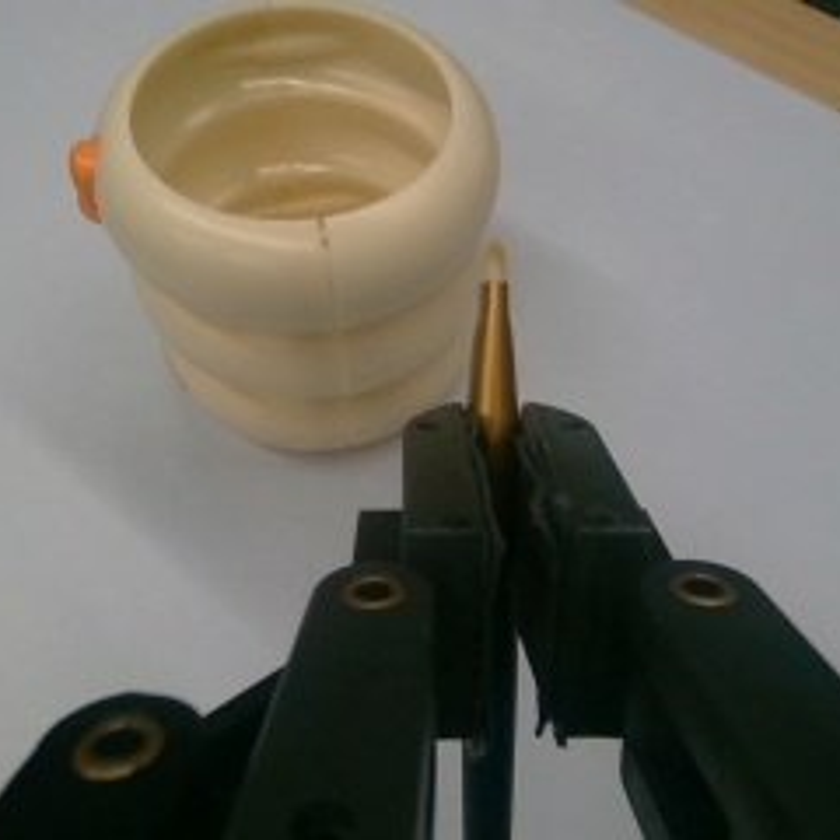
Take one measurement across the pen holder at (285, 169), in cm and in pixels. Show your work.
True size ≈ 10.2 cm
Opposite edges: (149, 311), (489, 115)
Size in pixels = √((489 − 149)² + (311 − 115)²) = 392 px
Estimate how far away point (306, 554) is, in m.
0.235
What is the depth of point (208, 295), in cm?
17.8
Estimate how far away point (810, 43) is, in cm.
39.7
